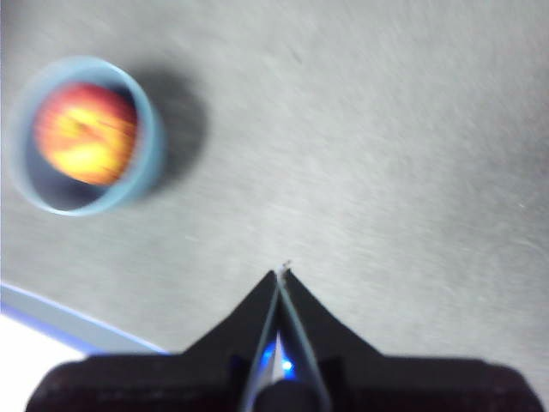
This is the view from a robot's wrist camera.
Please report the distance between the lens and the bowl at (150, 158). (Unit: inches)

Roughly 11.5 in from the viewpoint.

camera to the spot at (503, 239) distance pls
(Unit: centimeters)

Estimated at 25.7 cm.

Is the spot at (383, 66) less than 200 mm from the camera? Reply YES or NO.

NO.

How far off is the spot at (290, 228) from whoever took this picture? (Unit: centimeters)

29.8 cm from the camera.

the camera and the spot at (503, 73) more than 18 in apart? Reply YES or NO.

NO.

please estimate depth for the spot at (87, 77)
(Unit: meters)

About 0.313 m.

